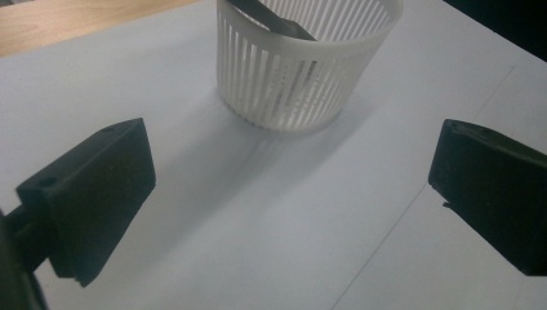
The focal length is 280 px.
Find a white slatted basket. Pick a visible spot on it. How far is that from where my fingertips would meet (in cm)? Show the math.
Where the fingertips would meet: at (285, 143), depth ≈ 10.8 cm
White slatted basket: at (288, 78), depth ≈ 17.7 cm
Forward = object depth - fingertip depth = 17.7 - 10.8 = 6.9 cm
Right of the fingertips ≈ 0.5 cm
Down from the fingertips ≈ -4.4 cm
Straight-line distance = sqrt(forward^2 + right^2 + down^2) = sqrt(6.9^2 + 0.5^2 + (-4.4)^2) = 8.2 cm
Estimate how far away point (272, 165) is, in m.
0.22
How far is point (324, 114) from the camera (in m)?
0.23
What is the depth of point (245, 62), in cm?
18.0
